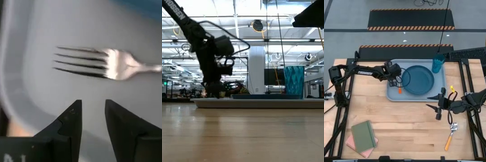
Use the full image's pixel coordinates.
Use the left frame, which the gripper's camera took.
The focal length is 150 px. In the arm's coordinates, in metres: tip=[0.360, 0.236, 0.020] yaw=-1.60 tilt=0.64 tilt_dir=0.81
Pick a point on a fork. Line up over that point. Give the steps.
Fork: pixel (115, 64)
Spot straight below the gripper: (104, 105)
Error right in the picture ≈ 0.011 m
Error up in the picture ≈ 0.034 m
Picture right, in the arm's axes = (cos(yaw), sin(yaw)) = (cos(-1.60), sin(-1.60)) = (-0.029, -1.000)
Picture up, in the arm's axes = (-sin(yaw), cos(yaw)) = (1.000, -0.029)
Move = error right * picture right + error up * picture up = 0.011 * (-0.029, -1.000) + 0.034 * (1.000, -0.029) = (0.034, -0.012) m
Goal = tip + move = (0.360, 0.236) + (0.034, -0.012) = (0.394, 0.224) m
Length of the move = sqrt(0.034^2 + (-0.012)^2) = 0.036 m
Lined up to begin with (within 0.02 m)? 0.036 >= 0.02, so no
